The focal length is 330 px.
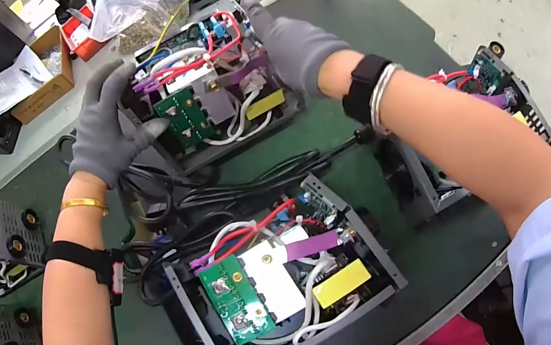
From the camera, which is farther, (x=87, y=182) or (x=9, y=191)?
(x=9, y=191)

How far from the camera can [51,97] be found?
1.969 feet

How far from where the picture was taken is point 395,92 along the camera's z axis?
252 mm

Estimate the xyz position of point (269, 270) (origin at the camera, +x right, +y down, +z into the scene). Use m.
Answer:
(-0.005, 0.105, 0.341)

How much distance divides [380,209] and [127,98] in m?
0.354

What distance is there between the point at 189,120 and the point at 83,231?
0.621ft

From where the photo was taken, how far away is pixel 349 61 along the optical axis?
0.277m

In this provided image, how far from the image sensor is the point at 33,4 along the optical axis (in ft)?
3.185

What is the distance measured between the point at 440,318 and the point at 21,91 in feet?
2.997

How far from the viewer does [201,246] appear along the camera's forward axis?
1.474 feet

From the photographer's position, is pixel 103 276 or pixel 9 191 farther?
pixel 9 191

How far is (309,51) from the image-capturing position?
0.291 m

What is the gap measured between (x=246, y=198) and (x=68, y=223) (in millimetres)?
237

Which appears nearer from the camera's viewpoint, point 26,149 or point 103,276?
point 103,276

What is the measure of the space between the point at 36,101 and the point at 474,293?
2.958ft

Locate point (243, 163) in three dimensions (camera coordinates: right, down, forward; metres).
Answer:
(-0.047, -0.014, 0.486)

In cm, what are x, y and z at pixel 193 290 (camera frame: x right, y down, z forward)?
(-8.8, 13.3, 33.9)

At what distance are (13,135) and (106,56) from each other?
1.009 ft

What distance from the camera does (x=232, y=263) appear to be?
0.339 m

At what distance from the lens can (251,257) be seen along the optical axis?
346mm

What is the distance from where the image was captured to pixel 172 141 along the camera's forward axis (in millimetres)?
405
